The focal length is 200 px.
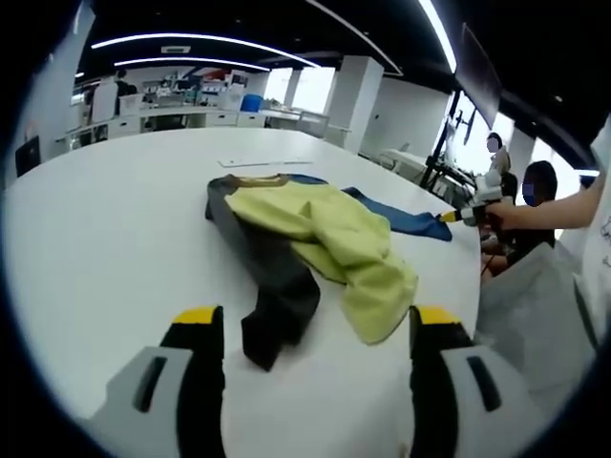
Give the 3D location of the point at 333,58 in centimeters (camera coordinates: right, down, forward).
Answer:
(54.5, -461.4, 423.1)

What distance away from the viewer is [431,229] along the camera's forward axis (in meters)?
0.416

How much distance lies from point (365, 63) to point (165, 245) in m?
5.081

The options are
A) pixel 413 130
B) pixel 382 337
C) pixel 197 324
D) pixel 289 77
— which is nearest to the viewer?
pixel 197 324

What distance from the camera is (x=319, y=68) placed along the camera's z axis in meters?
4.950

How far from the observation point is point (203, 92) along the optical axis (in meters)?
4.433

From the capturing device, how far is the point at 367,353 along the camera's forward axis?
0.156 meters

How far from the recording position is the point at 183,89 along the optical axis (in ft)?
12.827

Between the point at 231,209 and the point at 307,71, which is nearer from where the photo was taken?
the point at 231,209

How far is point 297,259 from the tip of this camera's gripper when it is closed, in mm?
69

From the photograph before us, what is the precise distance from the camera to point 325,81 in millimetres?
4954

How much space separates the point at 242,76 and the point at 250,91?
2.245 metres

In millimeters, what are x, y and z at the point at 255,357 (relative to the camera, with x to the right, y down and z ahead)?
(-44, 99, 120)

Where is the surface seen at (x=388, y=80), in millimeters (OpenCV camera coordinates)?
(2056, -3969, 4292)

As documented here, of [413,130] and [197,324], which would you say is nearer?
[197,324]

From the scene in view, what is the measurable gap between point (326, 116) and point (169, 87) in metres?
4.936

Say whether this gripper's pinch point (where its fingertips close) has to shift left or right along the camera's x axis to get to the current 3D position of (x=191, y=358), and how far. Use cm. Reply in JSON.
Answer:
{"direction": "left", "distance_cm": 4.5}

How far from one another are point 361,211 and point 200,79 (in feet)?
21.772

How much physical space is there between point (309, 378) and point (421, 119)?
5.543 m

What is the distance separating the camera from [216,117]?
6.251 feet

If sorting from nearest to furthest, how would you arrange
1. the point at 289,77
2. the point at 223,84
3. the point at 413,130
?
the point at 413,130, the point at 223,84, the point at 289,77

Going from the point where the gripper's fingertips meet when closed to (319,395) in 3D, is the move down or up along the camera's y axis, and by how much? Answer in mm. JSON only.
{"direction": "down", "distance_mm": 84}

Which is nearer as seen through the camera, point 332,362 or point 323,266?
point 332,362

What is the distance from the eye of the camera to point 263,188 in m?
0.369

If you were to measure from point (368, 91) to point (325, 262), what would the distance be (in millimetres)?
4994

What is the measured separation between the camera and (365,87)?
3.775m

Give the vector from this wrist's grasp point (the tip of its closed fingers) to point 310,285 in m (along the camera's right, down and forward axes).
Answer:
(0.000, 0.003, 0.044)
